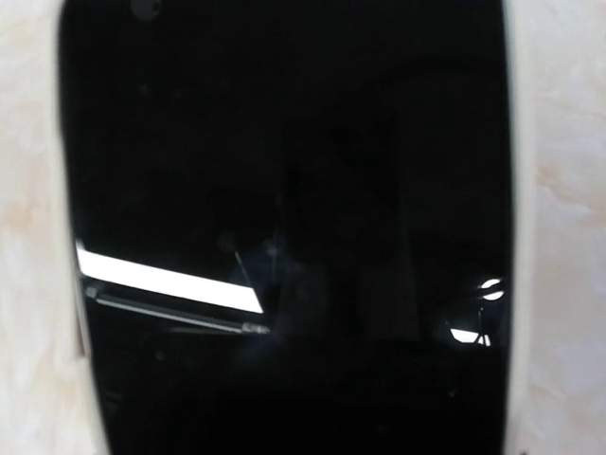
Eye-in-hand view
Input: Is the camera closer to pixel (502, 355) than to pixel (307, 172)? Reply YES or NO.
Output: YES
Input: Is the camera closer to the phone case located at (523, 284) than to pixel (253, 38)? Reply YES or NO.
Output: YES
Input: Guess how far pixel (576, 96) is from the lens. Measure in cm. No need to be exact.
Output: 17 cm
Input: Range to pixel (599, 109)? Measure in cm. No need to be exact.
Output: 17 cm
Input: How far is pixel (169, 245) from where the picture was taken? Measure in cm. No need to be exact.
Output: 17 cm
Input: Where along the depth axis is pixel (446, 254), counting from the camera? Measure in cm. No need to be exact.
Output: 16 cm
